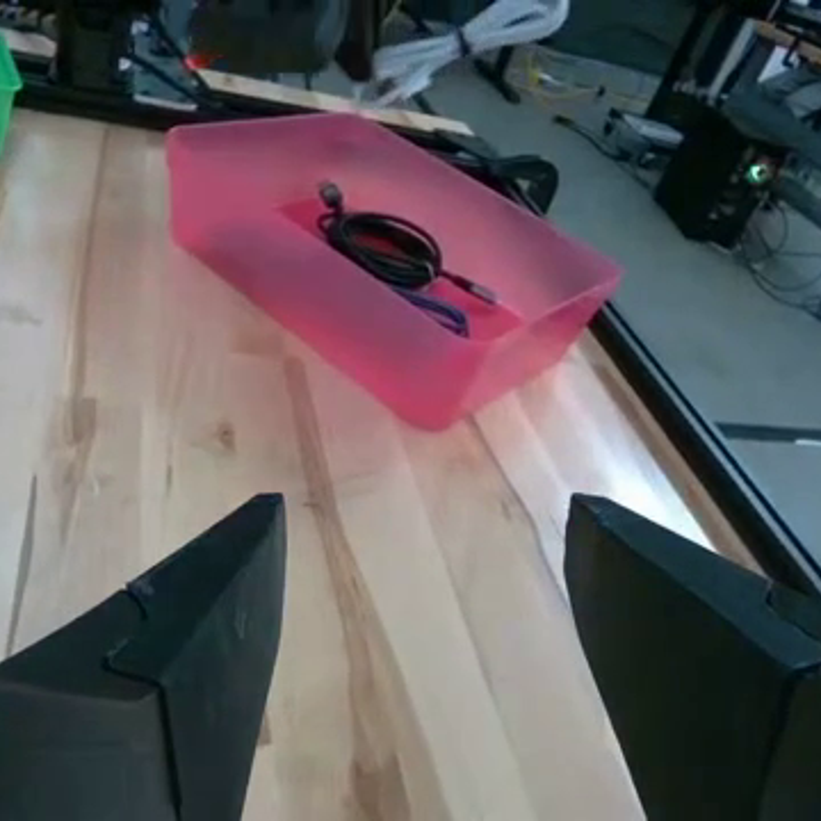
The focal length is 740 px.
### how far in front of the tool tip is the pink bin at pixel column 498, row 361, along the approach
274 mm.

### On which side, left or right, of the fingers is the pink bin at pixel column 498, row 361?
Right.

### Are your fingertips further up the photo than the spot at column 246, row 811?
Yes.

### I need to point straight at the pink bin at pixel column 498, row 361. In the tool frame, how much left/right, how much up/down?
Right by 55 mm / down by 60 mm.

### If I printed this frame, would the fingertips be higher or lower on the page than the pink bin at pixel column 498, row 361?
Lower.

